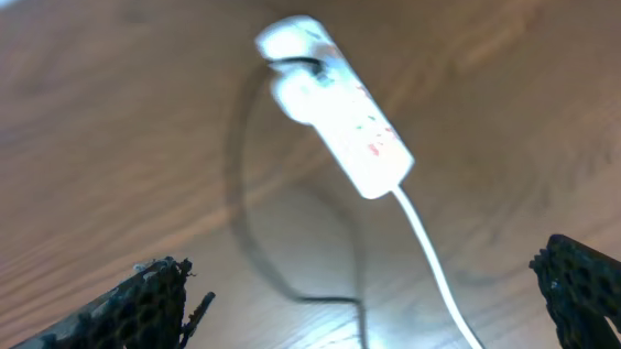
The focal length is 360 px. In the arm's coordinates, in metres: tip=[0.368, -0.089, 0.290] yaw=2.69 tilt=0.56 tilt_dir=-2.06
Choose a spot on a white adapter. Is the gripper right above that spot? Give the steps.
White adapter: at (324, 99)
Where the gripper would land: (343, 217)
Offset right in the picture ≈ -0.020 m
Offset up in the picture ≈ 0.116 m
Picture right, in the arm's axes = (cos(yaw), sin(yaw)) = (cos(2.69), sin(2.69)) = (-0.900, 0.436)
Picture up, in the arm's axes = (-sin(yaw), cos(yaw)) = (-0.436, -0.900)
Move = offset right × picture right + offset up × picture up = -0.020 × (-0.900, 0.436) + 0.116 × (-0.436, -0.900) = (-0.033, -0.113) m
Target = tip + move = (0.368, -0.089) + (-0.033, -0.113) = (0.335, -0.202) m
Length of the move = √((-0.033)² + (-0.113)²) = 0.118 m
Lined up (within 0.02 m)? 0.118 ≥ 0.02, so no
